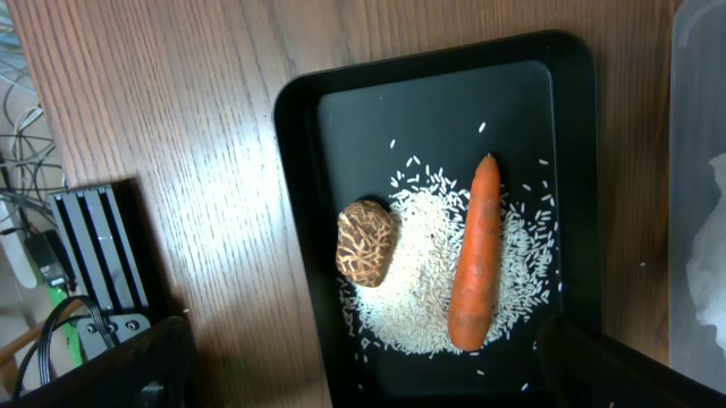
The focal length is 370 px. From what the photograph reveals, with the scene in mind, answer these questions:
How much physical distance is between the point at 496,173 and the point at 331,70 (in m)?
0.12

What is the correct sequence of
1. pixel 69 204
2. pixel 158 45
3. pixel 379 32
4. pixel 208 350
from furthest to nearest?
1. pixel 208 350
2. pixel 69 204
3. pixel 158 45
4. pixel 379 32

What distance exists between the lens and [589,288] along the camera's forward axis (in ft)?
0.78

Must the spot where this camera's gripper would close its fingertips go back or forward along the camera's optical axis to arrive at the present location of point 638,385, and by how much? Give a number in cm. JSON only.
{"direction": "back", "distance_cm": 3.3}

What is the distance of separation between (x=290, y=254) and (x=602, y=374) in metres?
0.25

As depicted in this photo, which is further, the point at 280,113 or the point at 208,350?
the point at 208,350

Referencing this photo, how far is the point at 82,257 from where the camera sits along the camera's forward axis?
0.983ft

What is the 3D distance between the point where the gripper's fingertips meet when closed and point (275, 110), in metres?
0.17

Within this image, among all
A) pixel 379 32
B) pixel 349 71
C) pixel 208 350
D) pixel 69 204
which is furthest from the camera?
pixel 208 350

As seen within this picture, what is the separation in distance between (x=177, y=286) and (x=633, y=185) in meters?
0.36

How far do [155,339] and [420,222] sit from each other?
20.4cm

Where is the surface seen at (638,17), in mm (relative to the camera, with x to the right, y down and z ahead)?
(165, -114, 221)

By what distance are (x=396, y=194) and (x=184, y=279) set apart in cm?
19.8

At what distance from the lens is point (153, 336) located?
0.258ft

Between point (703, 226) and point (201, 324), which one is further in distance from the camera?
point (201, 324)

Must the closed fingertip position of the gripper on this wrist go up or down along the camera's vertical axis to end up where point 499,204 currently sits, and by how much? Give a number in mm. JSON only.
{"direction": "up", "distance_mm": 34}

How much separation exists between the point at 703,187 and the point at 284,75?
0.941 feet

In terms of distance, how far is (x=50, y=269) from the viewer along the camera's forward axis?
1.03 metres

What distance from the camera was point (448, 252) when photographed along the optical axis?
0.27 metres

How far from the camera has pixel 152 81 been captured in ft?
0.90

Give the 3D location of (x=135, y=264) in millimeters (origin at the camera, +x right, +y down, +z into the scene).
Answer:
(-185, 48, 293)

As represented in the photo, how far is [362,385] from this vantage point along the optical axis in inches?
12.19

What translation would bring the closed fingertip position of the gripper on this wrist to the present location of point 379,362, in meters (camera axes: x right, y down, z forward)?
(0.012, 0.095, 0.207)

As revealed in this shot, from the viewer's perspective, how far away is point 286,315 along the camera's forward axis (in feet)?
1.01

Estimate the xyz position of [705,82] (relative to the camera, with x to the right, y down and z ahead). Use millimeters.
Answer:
(206, -75, 221)

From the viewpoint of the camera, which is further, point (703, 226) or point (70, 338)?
point (70, 338)

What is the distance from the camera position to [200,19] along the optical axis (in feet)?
0.85
